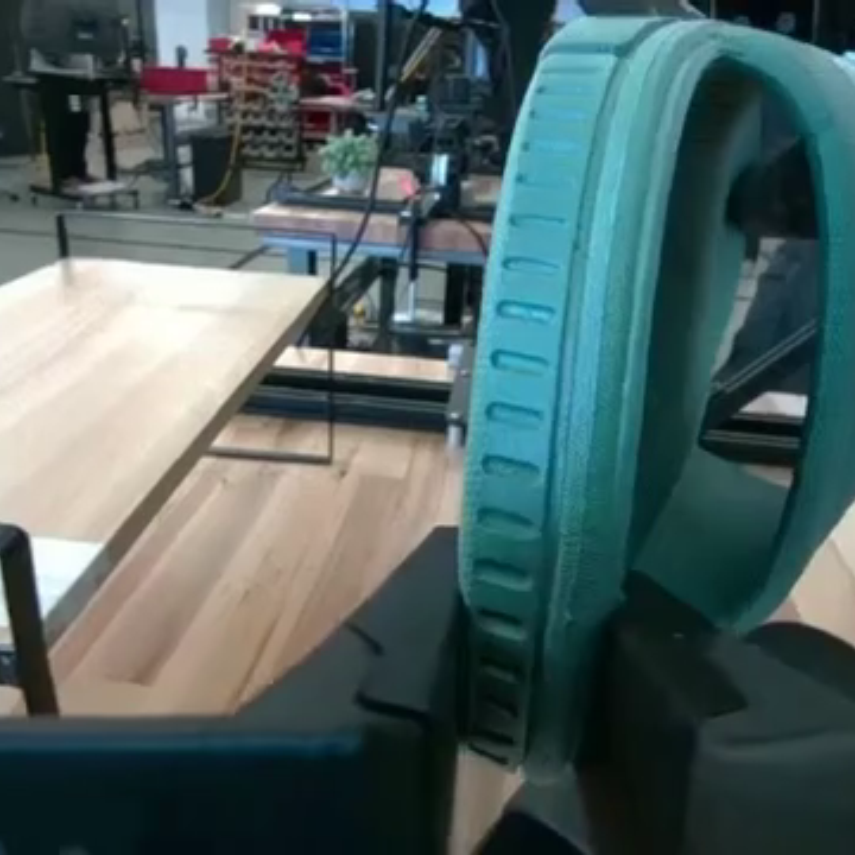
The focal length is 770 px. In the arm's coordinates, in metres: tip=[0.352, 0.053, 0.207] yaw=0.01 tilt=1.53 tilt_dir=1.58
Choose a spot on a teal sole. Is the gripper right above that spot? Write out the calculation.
Teal sole: pixel (552, 428)
Spot straight below the gripper: (520, 568)
Error right in the picture ≈ 0.000 m
Error up in the picture ≈ -0.020 m (as if seen from straight overhead; perspective puts the point's pixel above the landing spot)
Picture right, in the arm's axes = (cos(yaw), sin(yaw)) = (cos(0.01), sin(0.01)) = (1.000, 0.010)
Picture up, in the arm's axes = (-sin(yaw), cos(yaw)) = (-0.010, 1.000)
Move = error right · picture right + error up · picture up = 0.000 · (1.000, 0.010) + (-0.020) · (-0.010, 1.000) = (0.000, -0.020) m
Goal = tip + move = (0.352, 0.053) + (0.000, -0.020) = (0.352, 0.033) m
Distance to move = √(0.000² + (-0.020)²) = 0.02000 m
Lined up (within 0.02 m)? 0.02000 ≥ 0.02, so no
